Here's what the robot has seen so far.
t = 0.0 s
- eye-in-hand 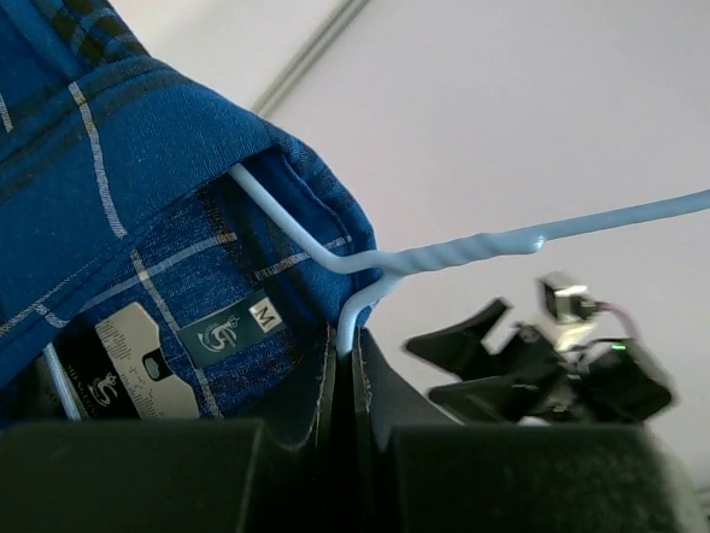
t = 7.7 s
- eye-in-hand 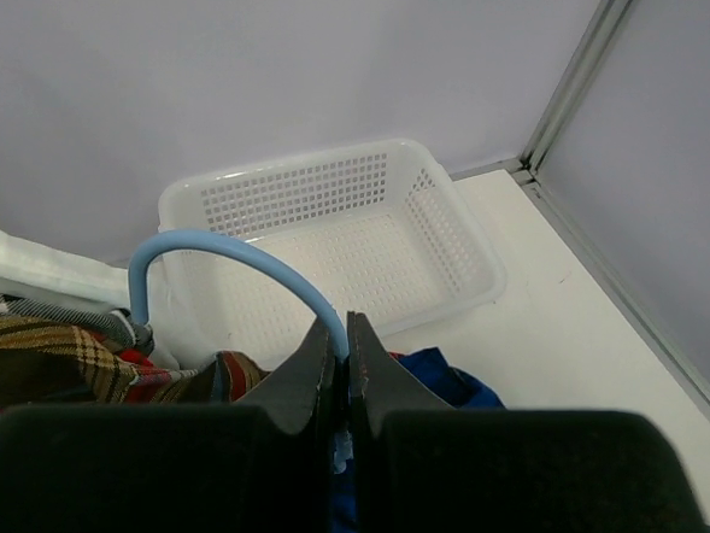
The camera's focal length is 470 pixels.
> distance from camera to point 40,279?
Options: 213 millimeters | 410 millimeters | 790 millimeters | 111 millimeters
213 millimeters
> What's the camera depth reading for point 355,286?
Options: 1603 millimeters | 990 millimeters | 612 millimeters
612 millimeters
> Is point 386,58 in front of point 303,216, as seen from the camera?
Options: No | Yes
Yes
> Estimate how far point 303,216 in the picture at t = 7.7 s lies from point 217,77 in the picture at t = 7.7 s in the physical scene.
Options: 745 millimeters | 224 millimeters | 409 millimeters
224 millimeters
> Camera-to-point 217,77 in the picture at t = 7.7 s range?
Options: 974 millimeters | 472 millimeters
472 millimeters
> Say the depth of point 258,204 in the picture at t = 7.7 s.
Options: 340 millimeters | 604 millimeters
604 millimeters
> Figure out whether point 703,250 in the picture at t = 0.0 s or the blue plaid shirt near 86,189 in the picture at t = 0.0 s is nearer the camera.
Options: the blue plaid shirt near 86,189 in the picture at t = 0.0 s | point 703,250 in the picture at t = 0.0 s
the blue plaid shirt near 86,189 in the picture at t = 0.0 s
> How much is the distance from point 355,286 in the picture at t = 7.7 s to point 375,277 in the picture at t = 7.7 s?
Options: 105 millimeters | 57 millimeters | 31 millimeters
31 millimeters
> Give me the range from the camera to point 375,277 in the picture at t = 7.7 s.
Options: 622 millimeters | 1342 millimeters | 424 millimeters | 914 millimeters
622 millimeters
